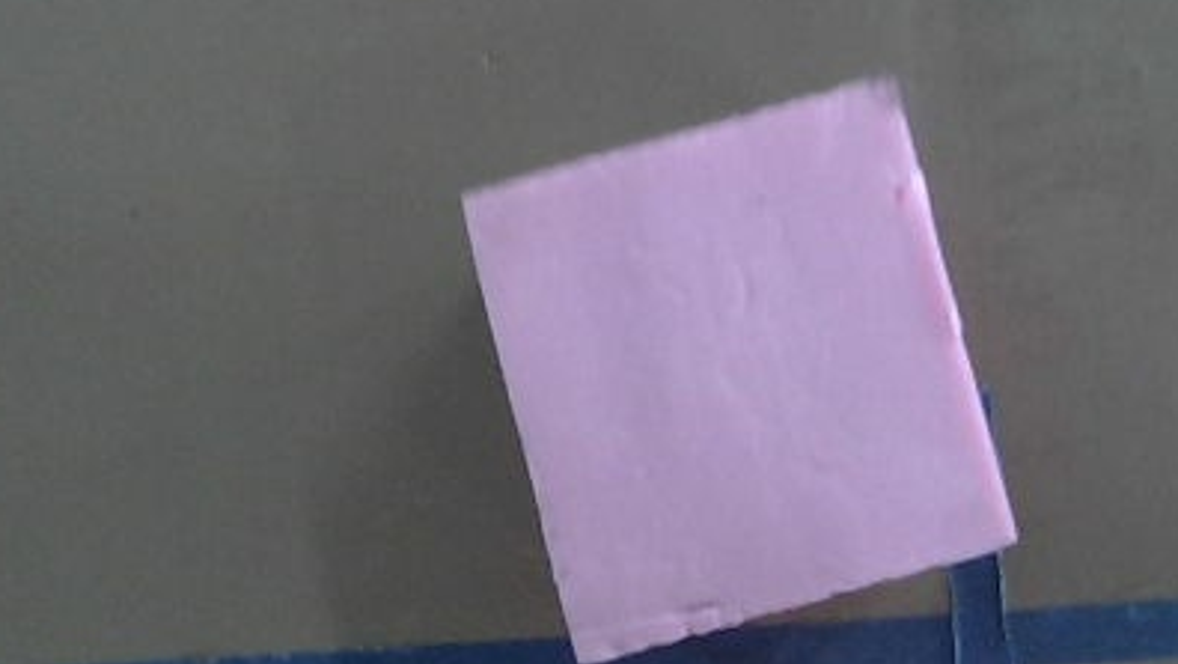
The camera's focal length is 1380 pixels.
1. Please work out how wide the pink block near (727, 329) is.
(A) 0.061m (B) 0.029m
(A)
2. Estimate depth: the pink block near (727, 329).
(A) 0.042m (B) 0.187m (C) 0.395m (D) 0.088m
(B)
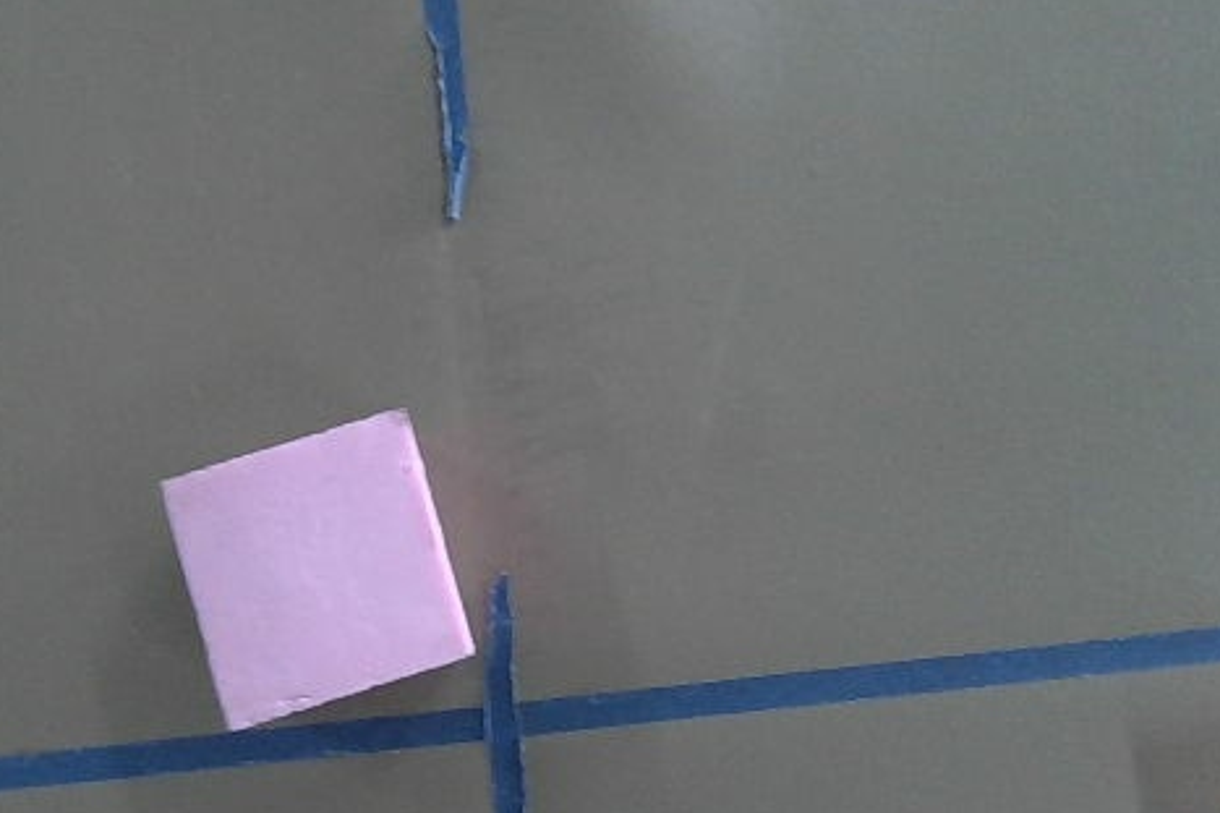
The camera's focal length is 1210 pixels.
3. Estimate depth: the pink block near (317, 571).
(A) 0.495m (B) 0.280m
(B)
